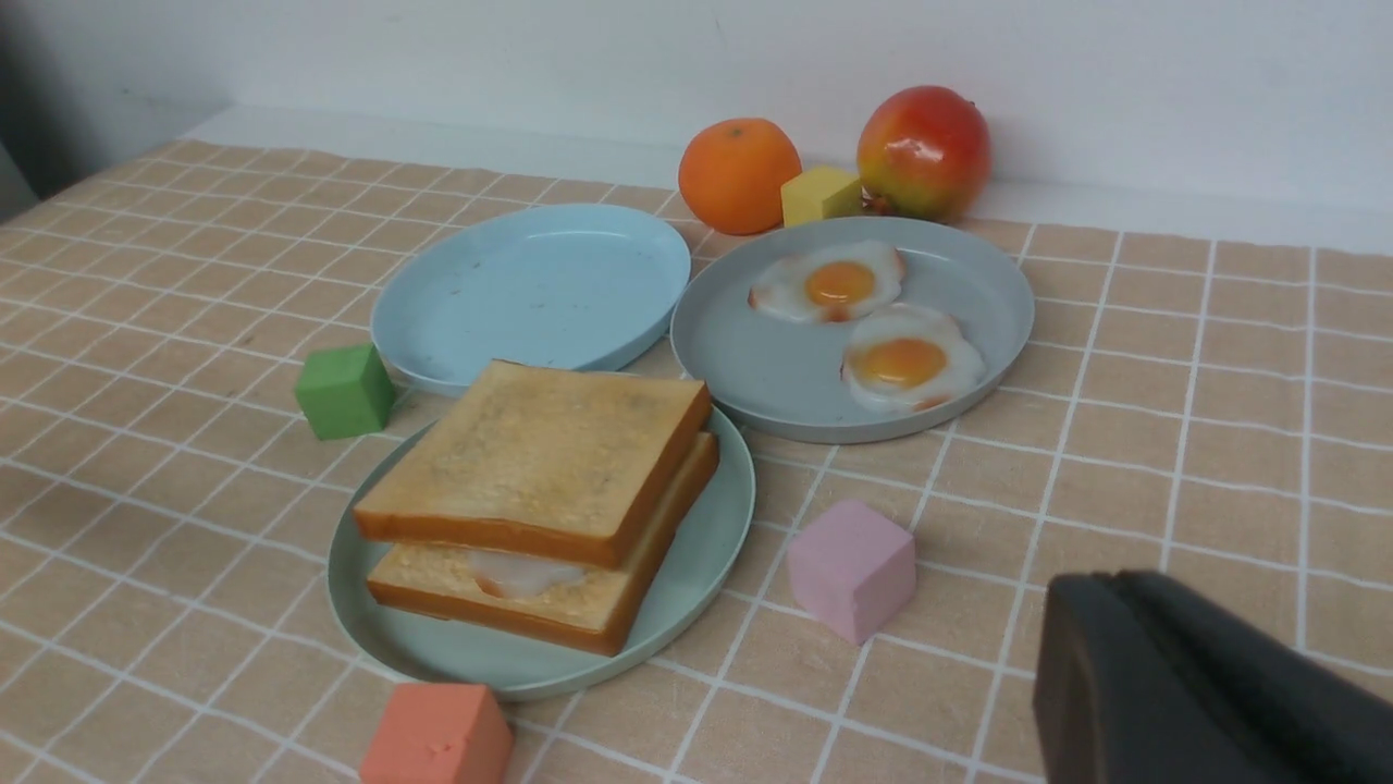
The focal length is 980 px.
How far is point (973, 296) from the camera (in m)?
0.531
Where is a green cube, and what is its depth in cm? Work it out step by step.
Position in the image: (345, 393)
Endpoints: (339, 348), (350, 436)
Size in the image = sqrt((350 - 339)**2 + (436 - 348)**2) = 89 px
True size ~ 4.6 cm
Distance from the camera = focal length * true size / size in the image = 980 * 4.6 / 89 = 50.7 cm
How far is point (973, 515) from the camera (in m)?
0.419
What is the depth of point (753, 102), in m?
0.673
